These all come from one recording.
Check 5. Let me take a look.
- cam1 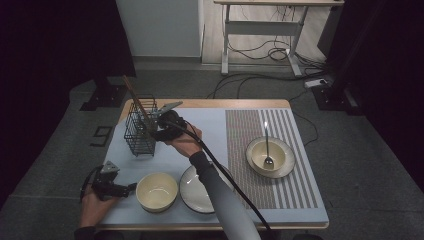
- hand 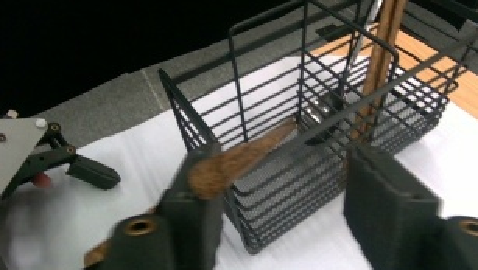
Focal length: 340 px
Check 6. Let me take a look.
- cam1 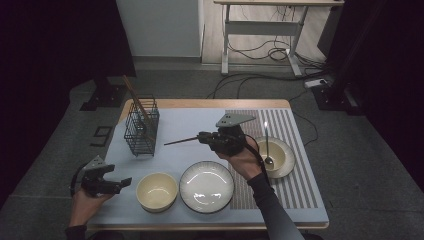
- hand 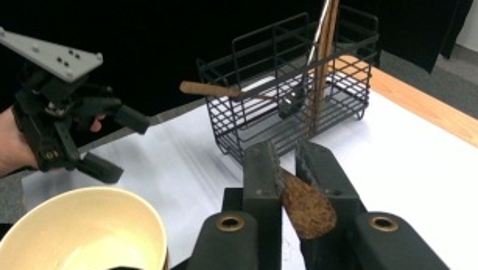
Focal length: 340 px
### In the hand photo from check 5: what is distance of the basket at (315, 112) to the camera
Estimated at 28.0 cm.

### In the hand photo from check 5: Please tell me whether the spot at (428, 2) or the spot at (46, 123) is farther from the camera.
Looks like the spot at (428, 2).

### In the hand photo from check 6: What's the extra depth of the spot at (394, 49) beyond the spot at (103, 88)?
The spot at (394, 49) is farther by 104.4 cm.

